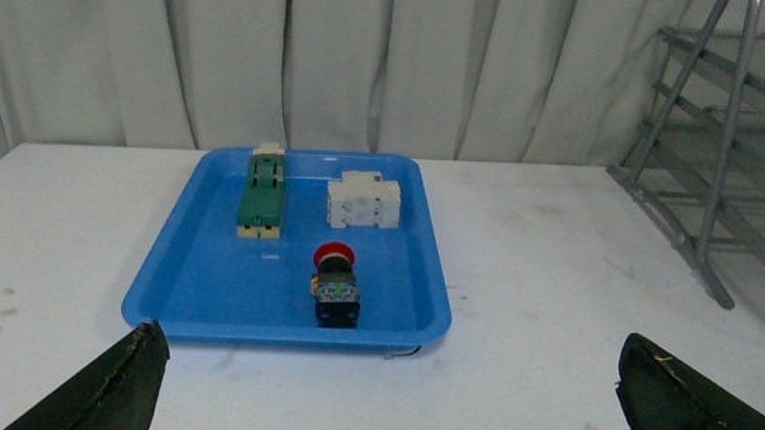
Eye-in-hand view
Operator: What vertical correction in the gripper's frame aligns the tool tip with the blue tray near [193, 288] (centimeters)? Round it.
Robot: 25cm down
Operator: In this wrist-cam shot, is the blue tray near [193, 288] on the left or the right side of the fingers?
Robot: left
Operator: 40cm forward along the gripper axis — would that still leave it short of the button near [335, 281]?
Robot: no
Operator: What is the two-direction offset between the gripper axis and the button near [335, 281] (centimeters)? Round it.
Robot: 1cm left / 22cm down
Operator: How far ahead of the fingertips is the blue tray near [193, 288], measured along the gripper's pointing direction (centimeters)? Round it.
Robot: 33cm
